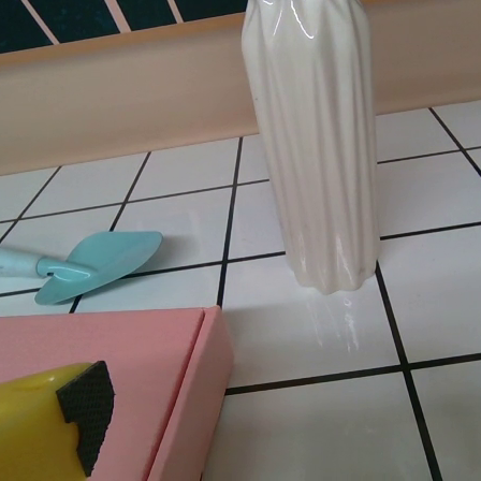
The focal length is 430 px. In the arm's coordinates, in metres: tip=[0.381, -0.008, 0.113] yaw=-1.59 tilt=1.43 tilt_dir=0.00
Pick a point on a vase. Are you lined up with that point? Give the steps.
Vase: pixel (311, 126)
Going straight down, the gripper lands: below the image
Error right in the image ≈ 0.003 m
Error up in the image ≈ 0.122 m
Image right, in the arm's axes = (cos(yaw), sin(yaw)) = (cos(-1.59), sin(-1.59)) = (-0.019, -1.000)
Image up, in the arm's axes = (-sin(yaw), cos(yaw)) = (1.000, -0.019)
Move = error right × image right + error up × image up = 0.003 × (-0.019, -1.000) + 0.122 × (1.000, -0.019) = (0.122, -0.005) m
Goal = tip + move = (0.381, -0.008) + (0.122, -0.005) = (0.503, -0.013) m
Length of the move = √(0.122² + (-0.005)²) = 0.122 m
Lined up (within 0.02 m)? 0.122 ≥ 0.02, so no
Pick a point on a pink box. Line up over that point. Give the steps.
Pink box: pixel (134, 368)
Going straight down, the gripper lands: below the image
Error right in the image ≈ -0.083 m
Error up in the image ≈ 0.054 m
Image right, in the arm's axes = (cos(yaw), sin(yaw)) = (cos(-1.59), sin(-1.59)) = (-0.019, -1.000)
Image up, in the arm's axes = (-sin(yaw), cos(yaw)) = (1.000, -0.019)
Move = error right × image right + error up × image up = -0.083 × (-0.019, -1.000) + 0.054 × (1.000, -0.019) = (0.056, 0.082) m
Goal = tip + move = (0.381, -0.008) + (0.056, 0.082) = (0.437, 0.074) m
Length of the move = √(0.056² + 0.082²) = 0.099 m
Lined up before moving (within 0.02 m)? 0.099 ≥ 0.02, so no
